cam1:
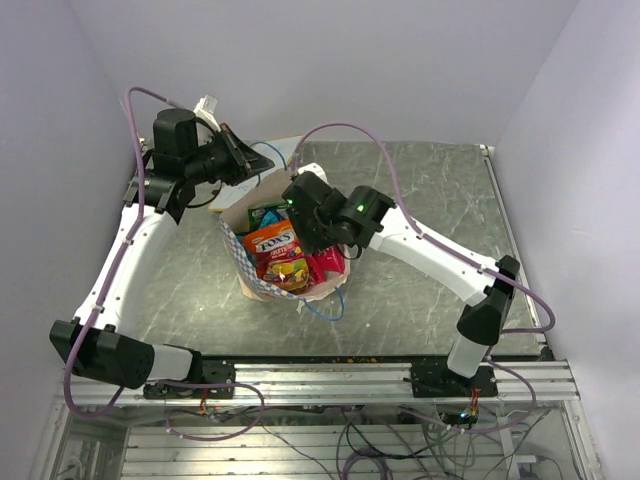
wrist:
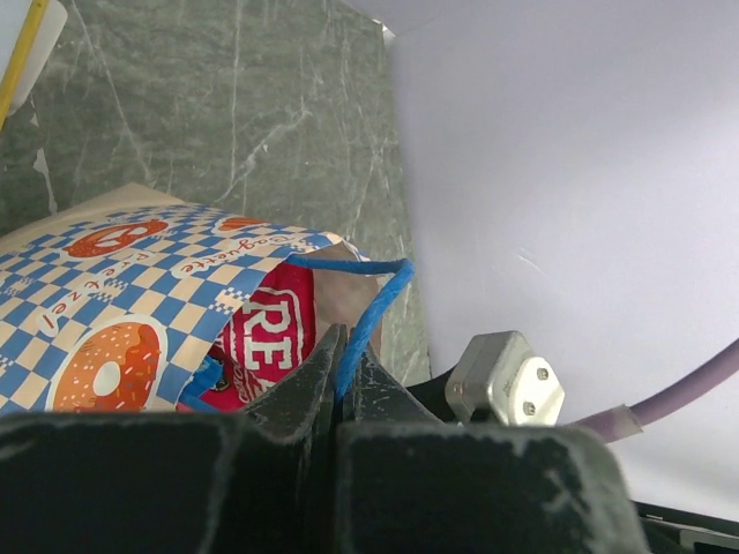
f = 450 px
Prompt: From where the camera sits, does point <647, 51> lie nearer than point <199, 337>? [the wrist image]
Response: no

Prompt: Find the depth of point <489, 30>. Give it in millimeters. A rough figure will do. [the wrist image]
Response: 777 millimetres

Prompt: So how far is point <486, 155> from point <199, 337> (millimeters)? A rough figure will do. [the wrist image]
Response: 741 millimetres

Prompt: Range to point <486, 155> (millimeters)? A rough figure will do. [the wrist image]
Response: 814 millimetres

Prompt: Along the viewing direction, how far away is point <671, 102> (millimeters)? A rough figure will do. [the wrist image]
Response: 645 millimetres

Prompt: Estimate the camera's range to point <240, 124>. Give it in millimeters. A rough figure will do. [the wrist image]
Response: 561 millimetres

